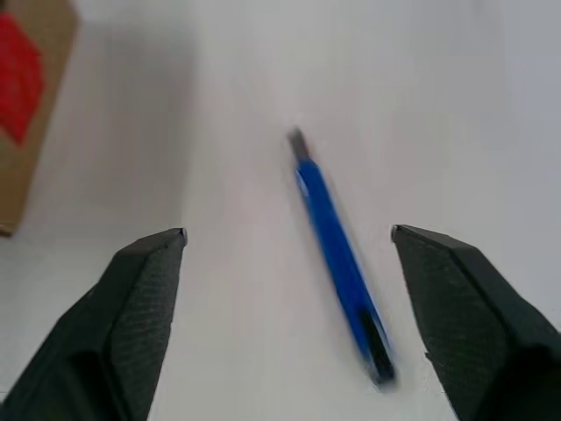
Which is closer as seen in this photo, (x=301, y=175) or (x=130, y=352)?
(x=130, y=352)

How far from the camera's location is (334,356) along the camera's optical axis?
0.509 feet

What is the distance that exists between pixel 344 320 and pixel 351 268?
0.080ft

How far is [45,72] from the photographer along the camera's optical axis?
193 mm

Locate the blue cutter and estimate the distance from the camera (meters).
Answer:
[337, 254], 0.169 meters

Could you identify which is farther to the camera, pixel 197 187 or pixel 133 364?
pixel 197 187

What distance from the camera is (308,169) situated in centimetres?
18.9

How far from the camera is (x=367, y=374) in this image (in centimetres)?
15.2

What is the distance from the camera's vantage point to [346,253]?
0.554 ft

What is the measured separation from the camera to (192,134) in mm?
198

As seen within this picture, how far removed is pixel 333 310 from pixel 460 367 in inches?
3.75

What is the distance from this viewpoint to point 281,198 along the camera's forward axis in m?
0.184

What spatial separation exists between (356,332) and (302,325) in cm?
2.5

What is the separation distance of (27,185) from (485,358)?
0.213 metres

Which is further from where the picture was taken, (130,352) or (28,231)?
(28,231)

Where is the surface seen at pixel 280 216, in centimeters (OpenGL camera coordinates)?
(0.2, -0.3, -18.0)

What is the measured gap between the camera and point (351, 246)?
0.563 feet

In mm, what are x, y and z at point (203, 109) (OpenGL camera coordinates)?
(-42, 60, -205)
